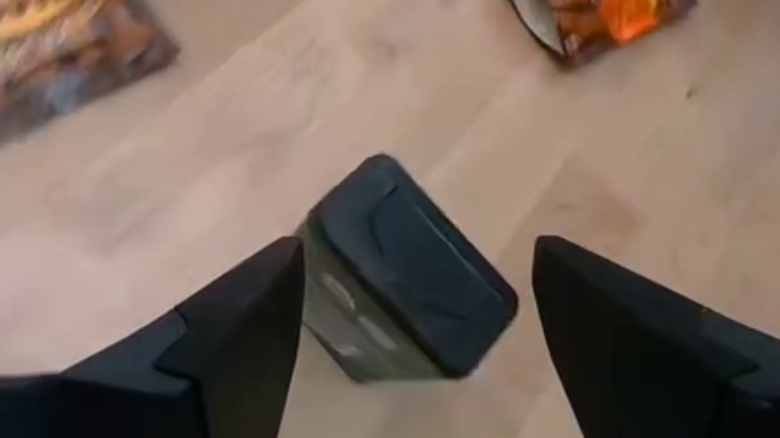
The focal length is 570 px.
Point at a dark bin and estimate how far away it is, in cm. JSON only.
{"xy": [410, 311], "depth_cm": 14.3}
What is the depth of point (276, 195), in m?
0.228
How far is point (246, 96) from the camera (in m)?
0.239
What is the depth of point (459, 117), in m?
0.269
